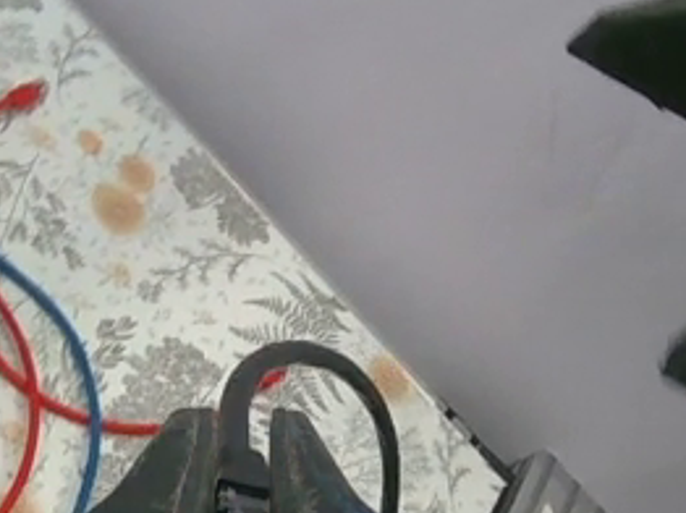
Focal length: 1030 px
From the camera, how far is pixel (331,32)? Measure in millimetres. The distance between the lens and pixel (331,32) is 740 millimetres.
In this picture, how far from the camera is pixel (92,336)? Measure in millimetres. Measured from the camera, pixel (92,336) is 614 millimetres away.
Judging by depth only, is pixel (61,459) nearer to the viewer than pixel (370,433)? Answer yes or no. yes
For the log: distance between pixel (92,336) and pixel (642,200)? Measure in millimetres. Measured point to point, pixel (92,336) and pixel (642,200) are 371 millimetres apart.
